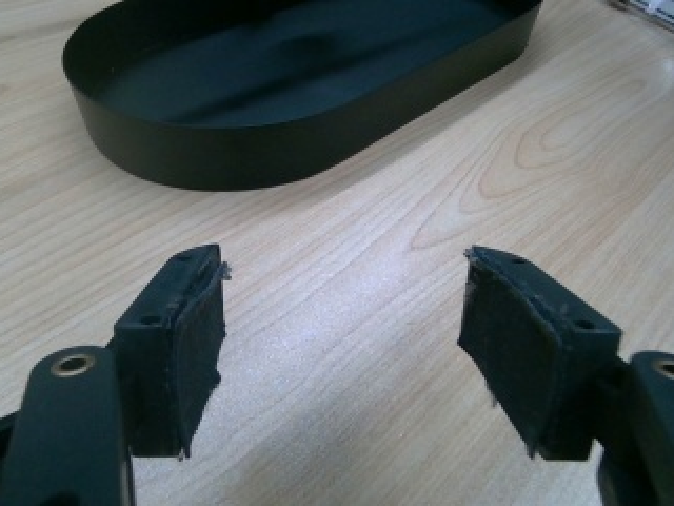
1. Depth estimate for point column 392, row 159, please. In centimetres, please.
21.0 centimetres
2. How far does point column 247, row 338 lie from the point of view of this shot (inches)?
5.6 inches
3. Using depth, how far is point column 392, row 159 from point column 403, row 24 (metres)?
0.147 metres
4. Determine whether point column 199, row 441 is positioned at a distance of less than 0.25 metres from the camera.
yes
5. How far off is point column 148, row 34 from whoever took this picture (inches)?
9.9 inches
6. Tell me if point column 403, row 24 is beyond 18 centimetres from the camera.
yes
